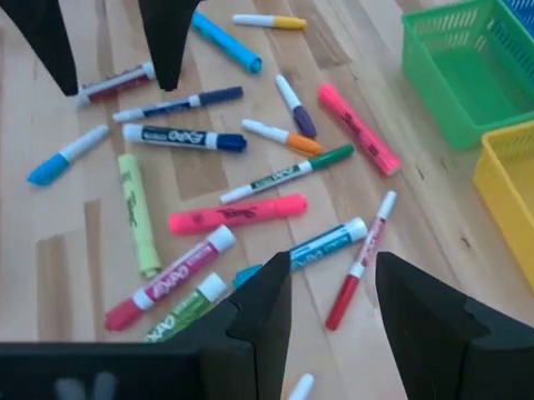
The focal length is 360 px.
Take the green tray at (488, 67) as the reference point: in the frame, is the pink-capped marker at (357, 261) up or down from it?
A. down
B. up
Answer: A.
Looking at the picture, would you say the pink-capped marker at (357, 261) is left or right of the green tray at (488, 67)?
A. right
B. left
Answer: B.
